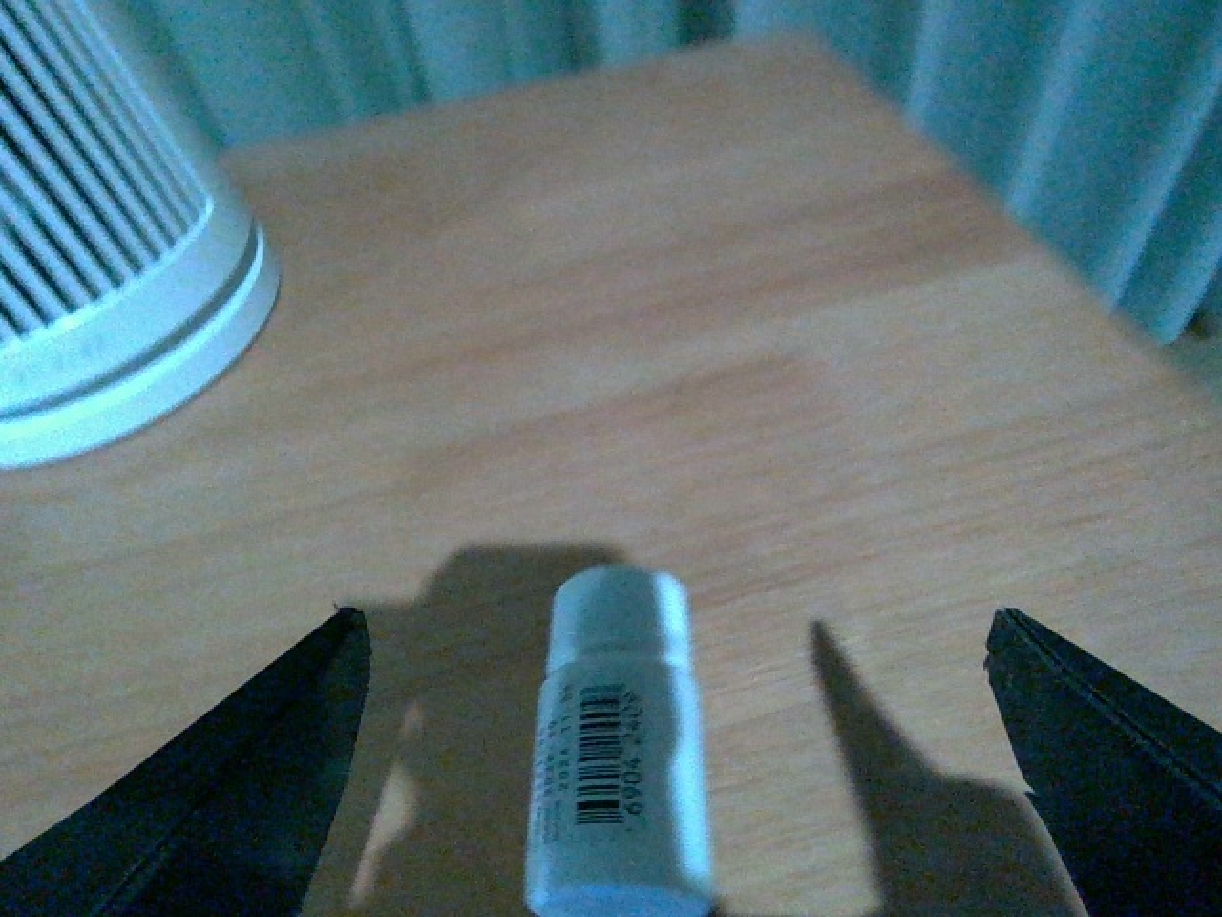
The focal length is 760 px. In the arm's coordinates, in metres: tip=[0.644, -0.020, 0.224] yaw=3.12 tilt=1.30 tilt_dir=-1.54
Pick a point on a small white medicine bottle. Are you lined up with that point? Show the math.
Small white medicine bottle: pixel (615, 767)
Spot straight below the gripper: (700, 794)
Gap right in the picture ≈ -0.010 m
Gap up in the picture ≈ -0.010 m (measured parallel to the ground, though from here the point appears above the landing spot)
Picture right, in the arm's axes = (cos(yaw), sin(yaw)) = (cos(3.12), sin(3.12)) = (-1.000, 0.022)
Picture up, in the arm's axes = (-sin(yaw), cos(yaw)) = (-0.022, -1.000)
Move = gap right × picture right + gap up × picture up = -0.010 × (-1.000, 0.022) + (-0.010) × (-0.022, -1.000) = (0.010, 0.010) m
Goal = tip + move = (0.644, -0.020) + (0.010, 0.010) = (0.654, -0.010) m
Length of the move = √(0.010² + 0.010²) = 0.014 m
Lined up (within 0.02 m)? 0.014 < 0.02, so yes
